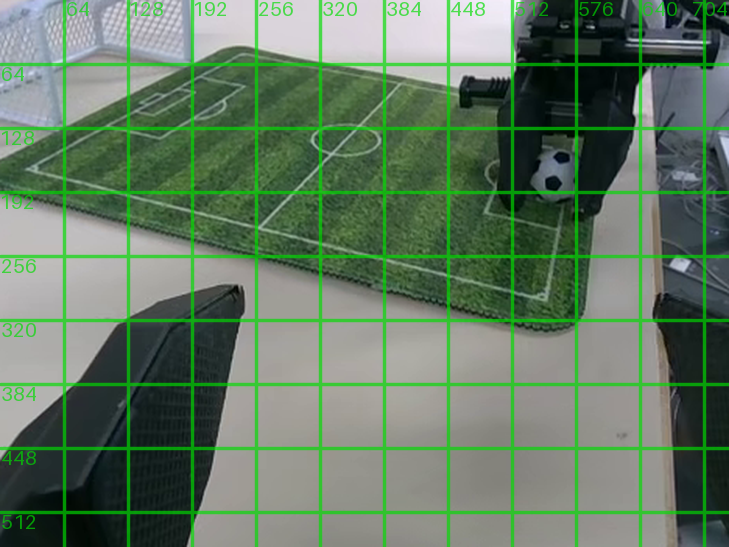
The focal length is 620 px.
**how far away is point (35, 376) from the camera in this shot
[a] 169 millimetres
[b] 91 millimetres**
a

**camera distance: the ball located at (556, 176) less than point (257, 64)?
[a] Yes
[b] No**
a

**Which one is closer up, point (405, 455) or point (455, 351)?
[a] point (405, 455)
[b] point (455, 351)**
a

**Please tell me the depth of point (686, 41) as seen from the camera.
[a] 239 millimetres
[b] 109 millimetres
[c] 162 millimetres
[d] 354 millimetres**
a

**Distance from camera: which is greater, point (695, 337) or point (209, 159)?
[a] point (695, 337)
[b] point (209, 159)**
b

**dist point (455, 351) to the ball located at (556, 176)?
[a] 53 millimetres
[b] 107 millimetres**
b

